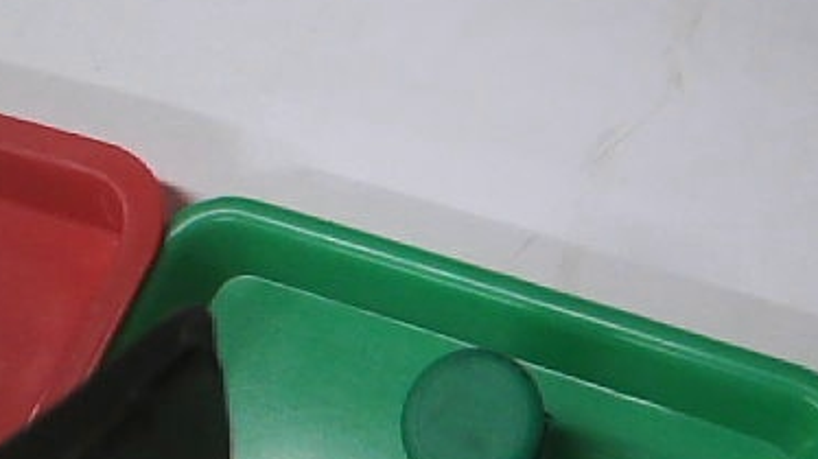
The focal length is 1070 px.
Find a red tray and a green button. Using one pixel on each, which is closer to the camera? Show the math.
Red tray: at (3, 237), depth: about 40.5 cm
Green button: at (473, 412), depth: about 28.8 cm
Depths: 28.8 < 40.5
Answer: green button
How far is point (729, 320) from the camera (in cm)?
37.1
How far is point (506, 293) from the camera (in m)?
0.354
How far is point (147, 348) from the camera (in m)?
0.101
